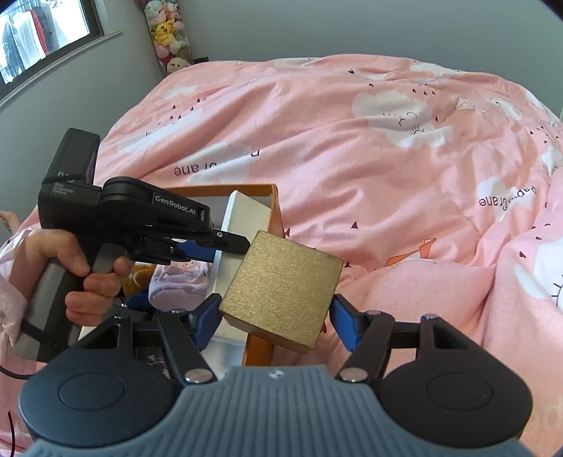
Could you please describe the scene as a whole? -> The photo shows a bedroom with a bed covered in pink bedding printed with white rabbits and lettering, set against a plain pale wall. In the foreground, a hand grips a black device with dark jaws that hold a gold-coloured, angular object, and behind it is an open box containing several items. Part of a window is visible at the upper left, near a clear column filled with small plush toys.
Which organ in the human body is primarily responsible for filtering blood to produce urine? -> The kidney filters blood to produce urine.
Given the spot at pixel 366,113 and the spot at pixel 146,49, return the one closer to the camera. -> The spot at pixel 366,113, by the look of it.
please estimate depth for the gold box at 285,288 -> Roughly 0.124m from the viewpoint.
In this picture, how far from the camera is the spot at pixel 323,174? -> Around 0.355m.
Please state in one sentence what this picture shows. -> A hand-held gripper holds a gold-coloured object in front of a bed covered with pink, bunny-patterned bedding.
